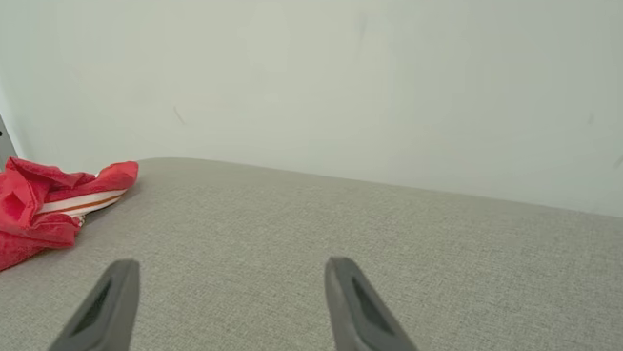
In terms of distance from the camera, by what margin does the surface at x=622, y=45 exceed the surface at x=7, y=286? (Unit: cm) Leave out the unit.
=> 10.6
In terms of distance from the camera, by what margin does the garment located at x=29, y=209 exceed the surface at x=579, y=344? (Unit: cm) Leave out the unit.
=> 9.4
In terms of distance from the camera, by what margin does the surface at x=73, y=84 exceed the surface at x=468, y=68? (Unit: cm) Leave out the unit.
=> 30.0
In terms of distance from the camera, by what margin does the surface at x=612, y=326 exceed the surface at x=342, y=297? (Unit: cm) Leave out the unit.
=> 15.4
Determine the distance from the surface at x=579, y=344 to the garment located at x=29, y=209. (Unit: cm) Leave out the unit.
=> 36.2
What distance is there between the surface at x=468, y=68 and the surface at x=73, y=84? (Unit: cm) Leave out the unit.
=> 65.0
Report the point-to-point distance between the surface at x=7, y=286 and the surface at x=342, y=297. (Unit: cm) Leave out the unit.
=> 34.7
